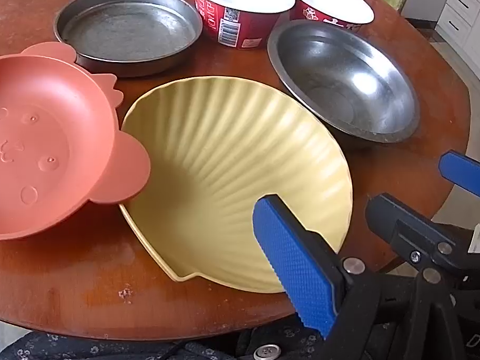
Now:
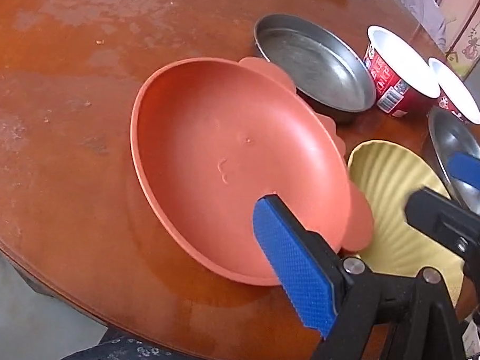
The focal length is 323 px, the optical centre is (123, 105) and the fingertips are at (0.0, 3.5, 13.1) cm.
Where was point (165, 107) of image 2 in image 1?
out of view
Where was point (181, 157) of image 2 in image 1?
out of view
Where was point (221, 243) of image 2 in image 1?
out of view
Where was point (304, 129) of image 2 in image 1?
[79, 92]
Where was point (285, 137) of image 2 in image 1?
[64, 105]
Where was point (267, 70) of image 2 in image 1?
[47, 51]
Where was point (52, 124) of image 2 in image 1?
out of view
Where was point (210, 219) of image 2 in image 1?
out of view
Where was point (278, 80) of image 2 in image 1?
[56, 56]
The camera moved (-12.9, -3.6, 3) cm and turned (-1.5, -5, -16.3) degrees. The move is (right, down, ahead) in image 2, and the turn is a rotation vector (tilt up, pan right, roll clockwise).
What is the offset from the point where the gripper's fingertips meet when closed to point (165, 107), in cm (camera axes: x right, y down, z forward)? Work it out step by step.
In image 1: out of view, so can't triangulate
Depth by eye ≈ 20.2 cm
Right of the camera = (x - centre x) × depth / focal length = (165 - 123) × 20.2 / 323 = 2.6 cm
Down from the camera = (y - centre y) × depth / focal length = (107 - 105) × 20.2 / 323 = 0.1 cm
Offset = (right, down, depth) - fingertips = (2.6, 0.1, 20.2) - (0.0, 3.5, 13.1) = (2.6, -3.4, 7.1) cm
Between the fingers? no
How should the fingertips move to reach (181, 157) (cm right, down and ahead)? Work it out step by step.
In image 1: out of view, so can't triangulate
Depth by eye ≈ 19.0 cm
Right of the camera = (x - centre x) × depth / focal length = (181 - 123) × 19.0 / 323 = 3.4 cm
Down from the camera = (y - centre y) × depth / focal length = (157 - 105) × 19.0 / 323 = 3.1 cm
Offset = (right, down, depth) - fingertips = (3.4, 3.1, 19.0) - (0.0, 3.5, 13.1) = (3.4, -0.4, 5.9) cm
Between the fingers? no
